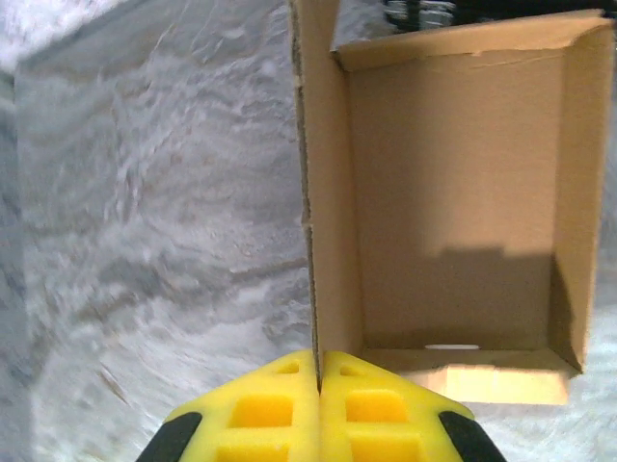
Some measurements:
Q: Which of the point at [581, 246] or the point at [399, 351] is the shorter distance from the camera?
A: the point at [581, 246]
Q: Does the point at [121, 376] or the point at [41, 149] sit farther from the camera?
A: the point at [41, 149]
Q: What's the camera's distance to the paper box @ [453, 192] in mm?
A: around 261 millimetres
